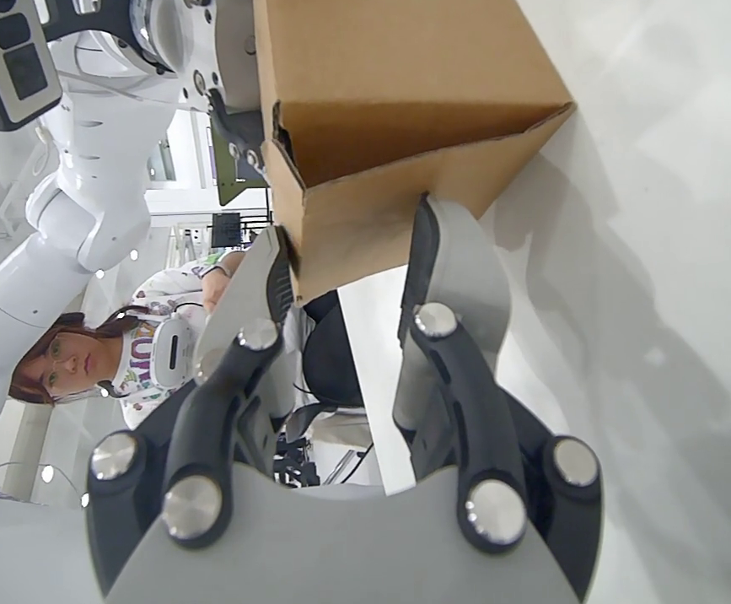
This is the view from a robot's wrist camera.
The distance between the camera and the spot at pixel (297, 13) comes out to 3.7 in.
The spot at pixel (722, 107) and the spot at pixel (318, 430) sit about 42.6 in from each other.
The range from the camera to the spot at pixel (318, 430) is 42.3 in.
